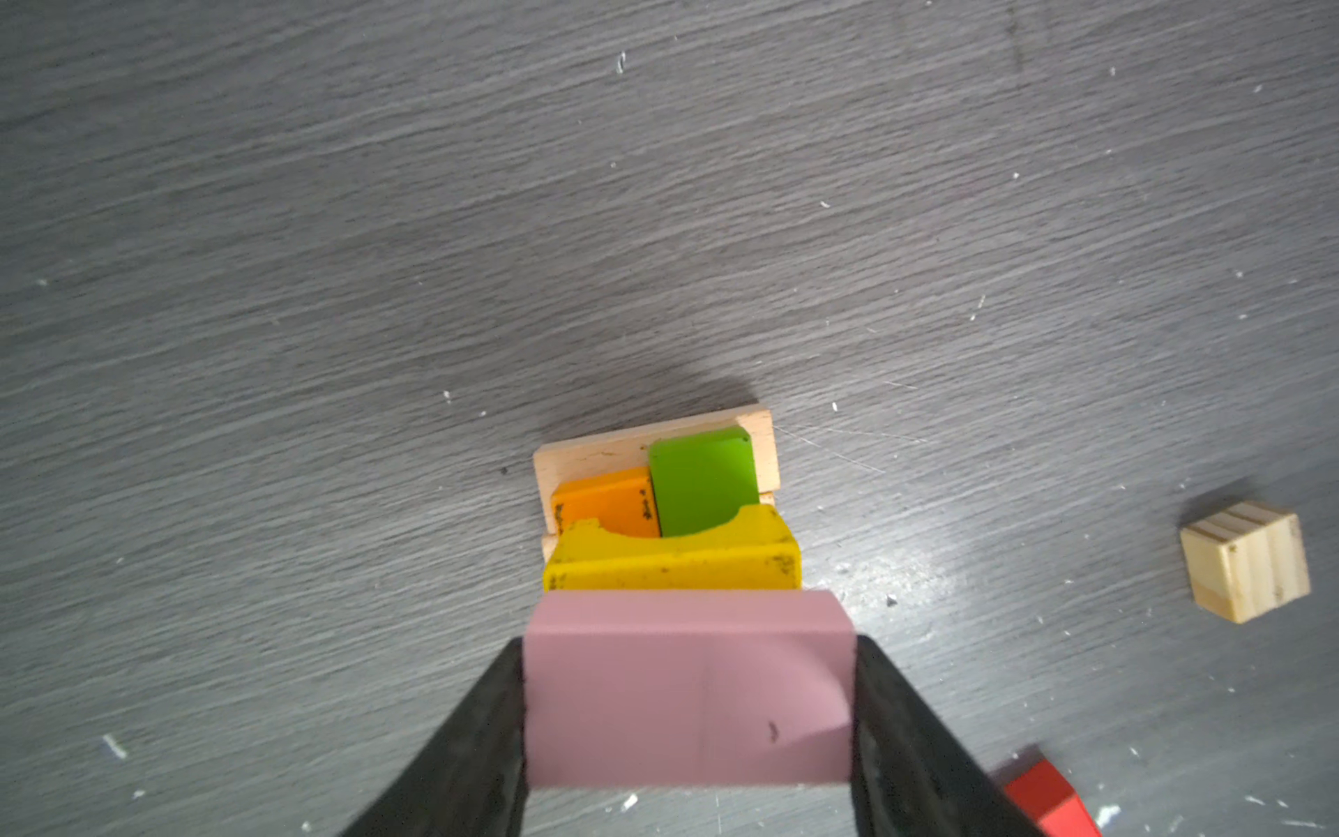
### Imagine showing someone this image flipped left-to-right; which object would they see farther right, the tan cube located at 1229,565 or the orange block located at 616,498?
the orange block

### Would the lens need a longer focus distance for the tan cube located at 1229,565 than for the yellow block located at 746,553?
yes

### In a mirror-image copy of this photo, is the green block located at 704,475 to the left or right of the tan cube located at 1229,565?
right

